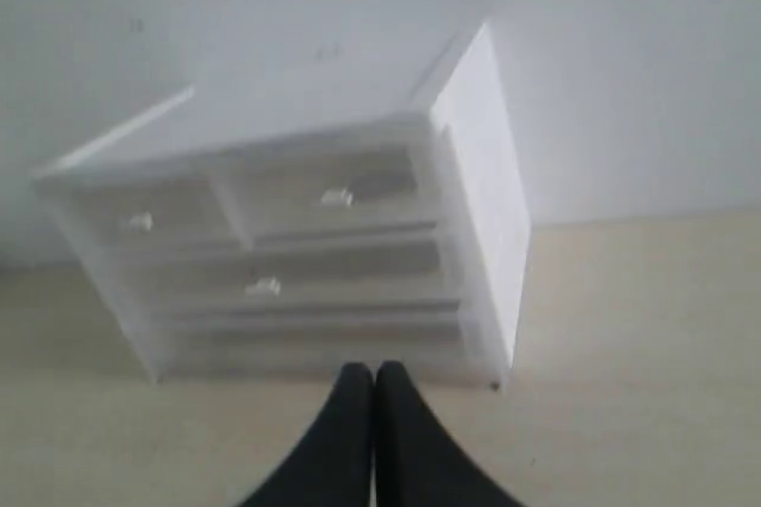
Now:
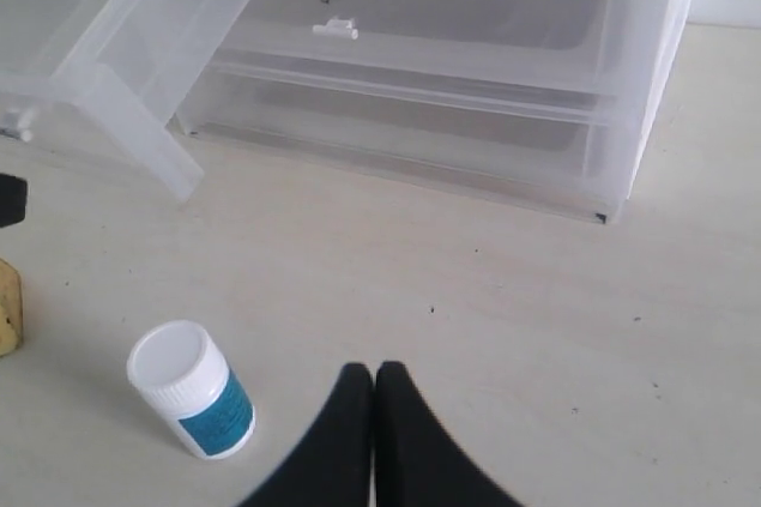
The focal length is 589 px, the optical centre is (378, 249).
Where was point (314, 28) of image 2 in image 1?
[246, 289]
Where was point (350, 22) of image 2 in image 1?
[273, 279]
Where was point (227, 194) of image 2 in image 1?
[192, 430]
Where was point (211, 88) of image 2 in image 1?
[171, 342]
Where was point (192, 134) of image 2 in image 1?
[159, 381]
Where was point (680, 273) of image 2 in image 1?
[554, 422]
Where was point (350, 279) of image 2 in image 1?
hidden
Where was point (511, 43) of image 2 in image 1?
[389, 275]
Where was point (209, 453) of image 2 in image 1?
out of view
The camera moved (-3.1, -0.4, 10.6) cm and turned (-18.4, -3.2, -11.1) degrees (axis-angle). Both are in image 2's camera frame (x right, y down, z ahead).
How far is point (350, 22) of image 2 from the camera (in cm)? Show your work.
In image 1: (273, 279)
Lens distortion: small
Without the rotation = (273, 279) rotated by (18.4, 3.2, 11.1) degrees = (318, 69)
Disparity in y = 69 - 22 = 47 px
Pixels from centre = 69 - 249 = -180 px
Depth = (focal length × move down - pixels from centre × move ahead) / disparity = (589 × (-0.4) - (-180) × 10.6) / 47 = (-235.6 - (-1908)) / 47 = 1672.4 / 47 = 35.6 cm
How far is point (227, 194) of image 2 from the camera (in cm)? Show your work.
In image 1: (192, 430)
Lens distortion: small
Without the rotation = (192, 430) rotated by (18.4, 3.2, 11.1) degrees = (222, 202)
Disparity in y = 202 - 194 = 8 px, too small to triangulate
Depth by eye ≈ 44.1 cm
